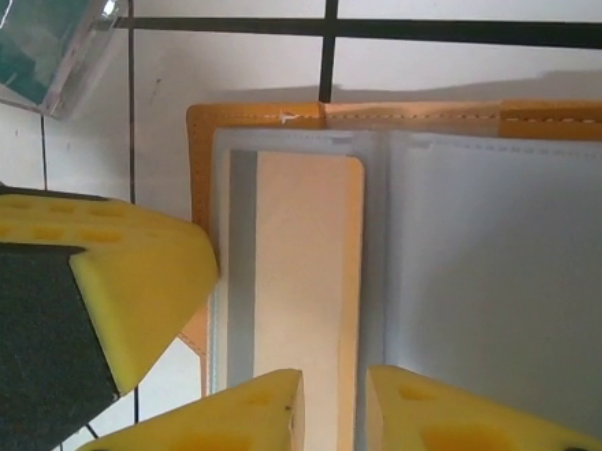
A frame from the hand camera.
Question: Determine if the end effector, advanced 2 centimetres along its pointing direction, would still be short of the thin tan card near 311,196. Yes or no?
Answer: Yes

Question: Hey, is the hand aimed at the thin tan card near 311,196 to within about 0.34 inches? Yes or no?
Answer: No

